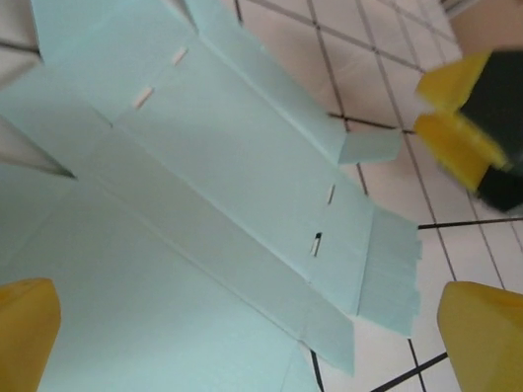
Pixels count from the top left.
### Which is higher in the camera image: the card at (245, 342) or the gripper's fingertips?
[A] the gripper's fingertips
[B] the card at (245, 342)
A

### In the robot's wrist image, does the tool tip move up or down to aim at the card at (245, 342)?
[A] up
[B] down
B

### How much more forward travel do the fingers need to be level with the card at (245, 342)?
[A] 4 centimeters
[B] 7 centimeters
B

